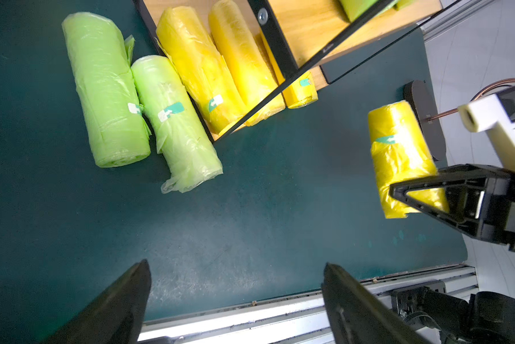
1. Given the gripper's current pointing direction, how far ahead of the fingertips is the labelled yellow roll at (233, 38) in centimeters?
Roughly 21.4 cm ahead of the tips.
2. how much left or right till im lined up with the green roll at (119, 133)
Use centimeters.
Around 10.9 cm left.
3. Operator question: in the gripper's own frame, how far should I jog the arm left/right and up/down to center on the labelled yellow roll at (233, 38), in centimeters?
The gripper should go 0.5 cm left and 11.1 cm up.
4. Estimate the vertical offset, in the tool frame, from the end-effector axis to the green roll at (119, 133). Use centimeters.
Move 3.3 cm up.
